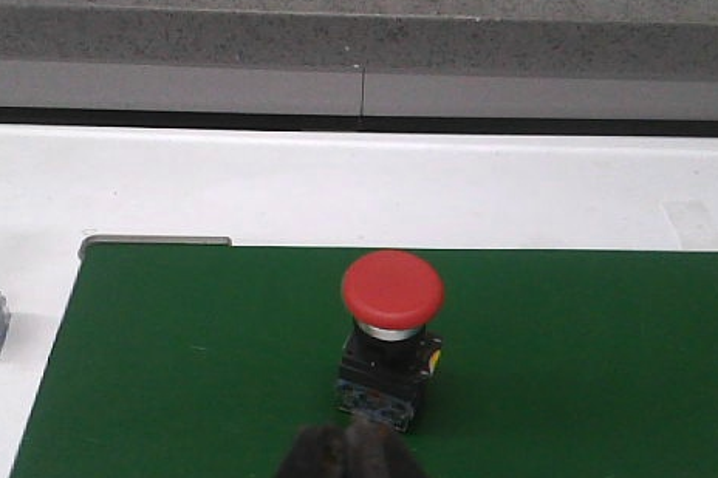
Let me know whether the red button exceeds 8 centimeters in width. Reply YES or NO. NO.
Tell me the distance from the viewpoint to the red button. Approximately 28.4 centimeters.
